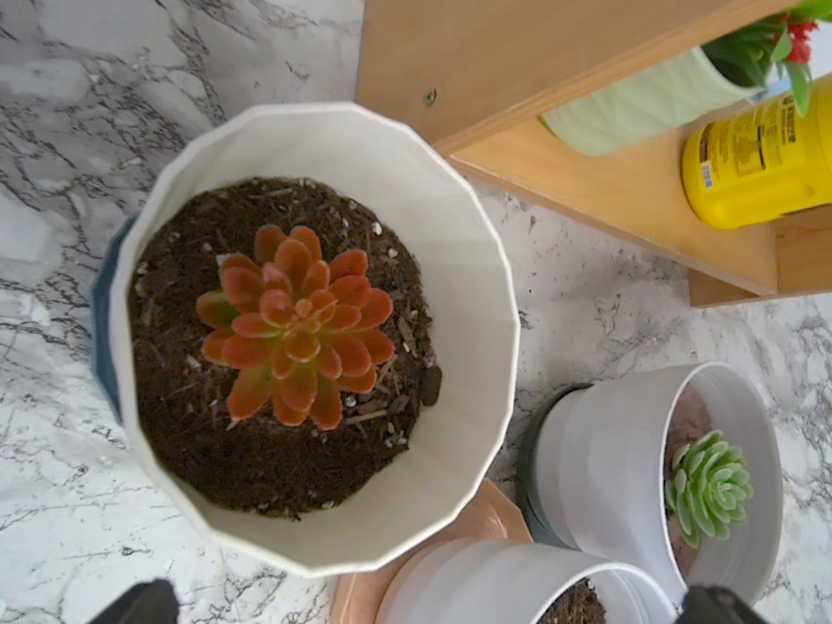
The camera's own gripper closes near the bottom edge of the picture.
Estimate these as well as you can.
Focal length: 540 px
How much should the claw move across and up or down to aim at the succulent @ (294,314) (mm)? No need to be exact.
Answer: The offset is 43 mm to the left and 6 mm up.
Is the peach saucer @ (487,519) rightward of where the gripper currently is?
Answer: yes
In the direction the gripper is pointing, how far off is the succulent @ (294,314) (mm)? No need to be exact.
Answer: 94 mm forward.
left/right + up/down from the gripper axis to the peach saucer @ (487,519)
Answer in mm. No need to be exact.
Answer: The alignment correction needed for the peach saucer @ (487,519) in the gripper's own frame is 37 mm to the right and 172 mm down.
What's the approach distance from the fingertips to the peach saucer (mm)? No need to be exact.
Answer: Something like 179 mm.
